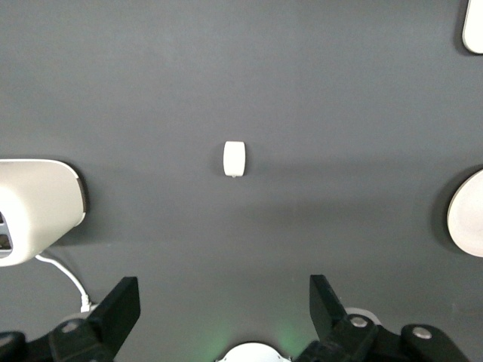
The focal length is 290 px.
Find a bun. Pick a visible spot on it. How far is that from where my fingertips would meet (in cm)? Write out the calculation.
Where the fingertips would meet: at (225, 294), depth ≈ 16.4 cm
Bun: at (234, 158), depth ≈ 51.2 cm
Forward = object depth − fingertip depth = 51.2 − 16.4 = 34.8 cm
Right of the fingertips ≈ -0.6 cm
Down from the fingertips ≈ -10.7 cm
Straight-line distance = √(forward² + right² + down²) = √(34.8² + (-0.6)² + (-10.7)²) = 36.4 cm
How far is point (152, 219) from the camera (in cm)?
58.0
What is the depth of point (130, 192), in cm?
56.2
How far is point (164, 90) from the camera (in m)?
0.505
